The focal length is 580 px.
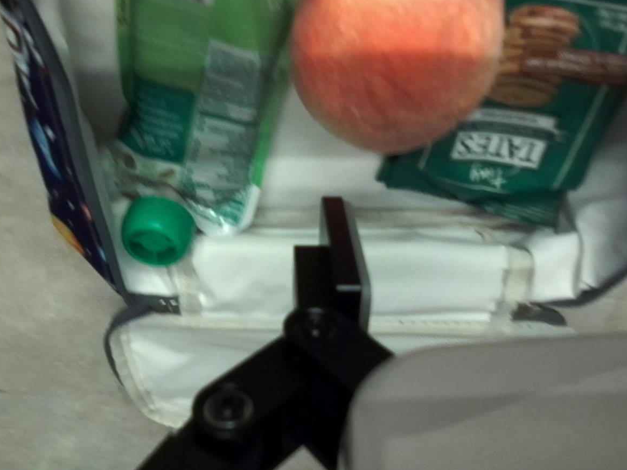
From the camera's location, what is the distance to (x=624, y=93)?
9.28 inches

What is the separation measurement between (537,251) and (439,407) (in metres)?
0.221

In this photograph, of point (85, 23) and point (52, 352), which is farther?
point (52, 352)

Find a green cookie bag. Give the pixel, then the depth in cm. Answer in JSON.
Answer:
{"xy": [543, 119], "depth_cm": 24.6}

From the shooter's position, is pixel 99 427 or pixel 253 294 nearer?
pixel 253 294

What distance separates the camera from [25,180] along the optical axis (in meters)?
0.295

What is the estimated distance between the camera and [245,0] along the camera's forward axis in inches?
8.14

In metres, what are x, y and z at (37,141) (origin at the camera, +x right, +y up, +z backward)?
(-0.099, 0.034, -0.199)

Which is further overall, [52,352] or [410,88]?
[52,352]

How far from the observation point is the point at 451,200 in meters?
0.291

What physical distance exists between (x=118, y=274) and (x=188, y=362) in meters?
0.116

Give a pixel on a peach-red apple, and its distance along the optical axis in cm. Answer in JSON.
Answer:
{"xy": [397, 55], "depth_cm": 17.7}

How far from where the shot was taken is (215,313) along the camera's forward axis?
30.3cm

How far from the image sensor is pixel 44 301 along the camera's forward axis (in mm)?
361

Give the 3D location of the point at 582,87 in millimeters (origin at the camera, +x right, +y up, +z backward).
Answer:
(104, 58, -236)

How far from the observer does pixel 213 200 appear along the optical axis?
10.20 inches

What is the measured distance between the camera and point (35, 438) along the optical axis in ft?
1.569

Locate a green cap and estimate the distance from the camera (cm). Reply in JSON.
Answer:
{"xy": [158, 230], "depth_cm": 23.8}

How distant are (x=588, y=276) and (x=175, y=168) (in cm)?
19.4

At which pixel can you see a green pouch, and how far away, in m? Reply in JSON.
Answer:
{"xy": [196, 96], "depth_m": 0.229}

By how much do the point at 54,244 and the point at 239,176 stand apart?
0.141 meters
